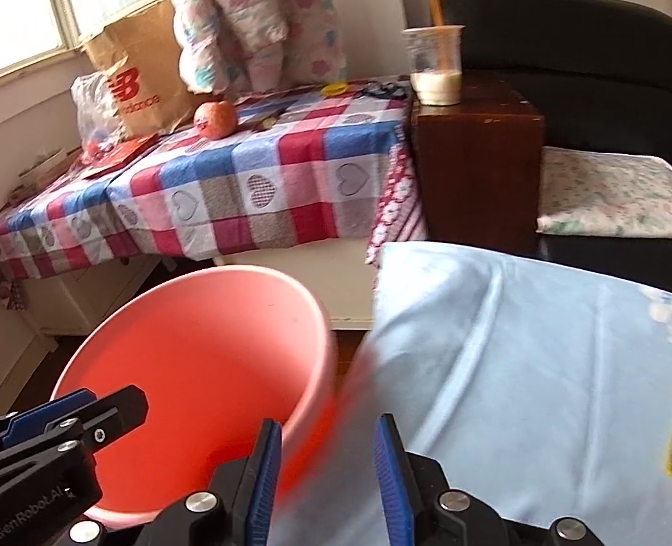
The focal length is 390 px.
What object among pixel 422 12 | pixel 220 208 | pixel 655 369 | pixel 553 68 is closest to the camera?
pixel 655 369

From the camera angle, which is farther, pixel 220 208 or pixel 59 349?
pixel 59 349

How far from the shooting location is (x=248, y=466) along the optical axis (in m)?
0.09

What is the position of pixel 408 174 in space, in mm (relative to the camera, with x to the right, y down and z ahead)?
(104, -143, 552)

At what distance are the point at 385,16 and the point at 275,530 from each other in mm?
1153

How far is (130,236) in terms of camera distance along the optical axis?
75.3cm

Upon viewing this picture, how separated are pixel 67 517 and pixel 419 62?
0.61m

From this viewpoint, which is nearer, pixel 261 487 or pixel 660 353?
pixel 261 487

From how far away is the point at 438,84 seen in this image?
520 millimetres

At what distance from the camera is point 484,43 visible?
32.23 inches

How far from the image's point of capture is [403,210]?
0.57 metres

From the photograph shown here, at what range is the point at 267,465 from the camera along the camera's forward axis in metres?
0.09

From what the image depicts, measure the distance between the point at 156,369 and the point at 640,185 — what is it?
85.7cm

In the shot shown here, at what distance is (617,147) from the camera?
0.79 meters

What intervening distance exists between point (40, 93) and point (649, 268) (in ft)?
5.97

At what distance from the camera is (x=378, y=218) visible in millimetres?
597

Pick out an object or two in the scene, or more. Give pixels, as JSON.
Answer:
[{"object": "black sofa", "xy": [664, 115]}]

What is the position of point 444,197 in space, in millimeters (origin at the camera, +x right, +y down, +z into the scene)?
(156, -111, 548)
